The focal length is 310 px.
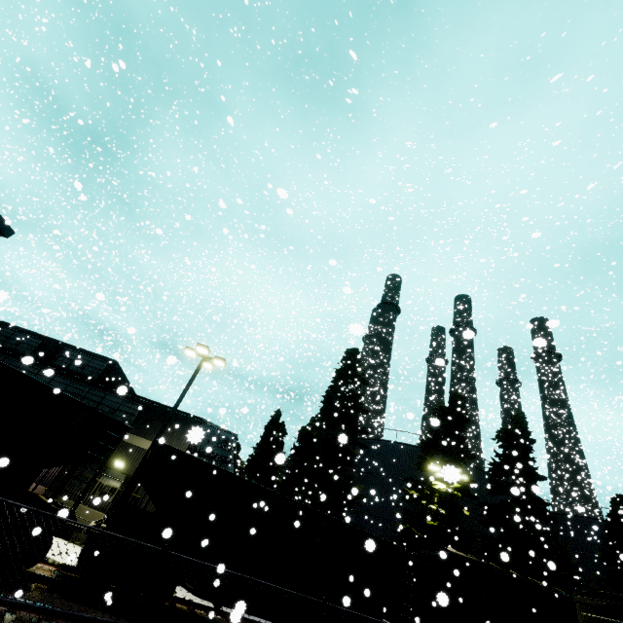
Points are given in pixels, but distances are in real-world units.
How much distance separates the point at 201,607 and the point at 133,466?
9086 millimetres

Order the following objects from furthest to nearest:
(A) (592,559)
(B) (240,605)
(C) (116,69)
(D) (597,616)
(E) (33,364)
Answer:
(A) (592,559) > (E) (33,364) > (D) (597,616) > (C) (116,69) > (B) (240,605)

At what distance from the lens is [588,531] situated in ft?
95.0

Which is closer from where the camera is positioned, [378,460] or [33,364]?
[33,364]

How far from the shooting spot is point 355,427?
86.3 ft

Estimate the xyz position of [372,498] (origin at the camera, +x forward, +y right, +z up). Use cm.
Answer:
(2642, 516, -1589)

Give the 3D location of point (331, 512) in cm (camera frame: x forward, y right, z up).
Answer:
(2442, 156, -1576)

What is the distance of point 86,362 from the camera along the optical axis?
2497 cm

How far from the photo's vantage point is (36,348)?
25.1 metres

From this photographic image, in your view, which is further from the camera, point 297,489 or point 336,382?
point 336,382

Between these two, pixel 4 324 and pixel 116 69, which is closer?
pixel 116 69

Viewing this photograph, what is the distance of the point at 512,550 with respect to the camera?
67.8 ft

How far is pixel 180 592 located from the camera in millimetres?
14664

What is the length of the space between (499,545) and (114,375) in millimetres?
29936

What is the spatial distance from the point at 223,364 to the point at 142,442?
7395 millimetres

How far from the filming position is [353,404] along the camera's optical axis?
90.0 ft

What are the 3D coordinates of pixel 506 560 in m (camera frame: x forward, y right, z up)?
(7.05, 4.42, -5.63)

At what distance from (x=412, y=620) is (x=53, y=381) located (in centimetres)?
2625

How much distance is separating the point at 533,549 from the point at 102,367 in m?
34.2

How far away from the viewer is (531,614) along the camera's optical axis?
527 inches

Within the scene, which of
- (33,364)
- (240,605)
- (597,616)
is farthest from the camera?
(33,364)

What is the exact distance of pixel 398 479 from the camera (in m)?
26.7

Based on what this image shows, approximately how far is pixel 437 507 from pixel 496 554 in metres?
4.83
